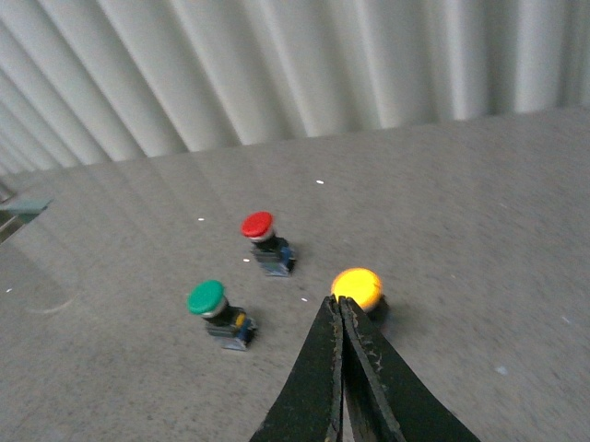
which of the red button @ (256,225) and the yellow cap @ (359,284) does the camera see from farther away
That would be the red button.
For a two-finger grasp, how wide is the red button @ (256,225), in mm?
Probably around 35 mm.
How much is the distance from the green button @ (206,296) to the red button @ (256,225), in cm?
Close to 9.9 cm.
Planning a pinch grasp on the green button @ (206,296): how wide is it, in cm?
About 3.8 cm across.
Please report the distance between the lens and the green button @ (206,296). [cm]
I'd say 34.8 cm.
